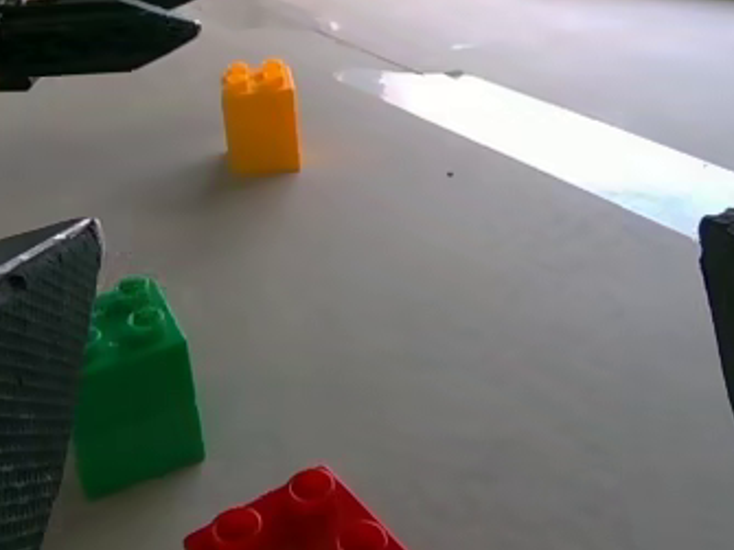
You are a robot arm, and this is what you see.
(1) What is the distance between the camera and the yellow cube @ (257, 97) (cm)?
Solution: Maybe 35.5 centimeters.
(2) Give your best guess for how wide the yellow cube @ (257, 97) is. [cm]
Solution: Looks like 3.1 centimeters.
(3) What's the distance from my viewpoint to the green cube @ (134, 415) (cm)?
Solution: I'd say 21.0 centimeters.
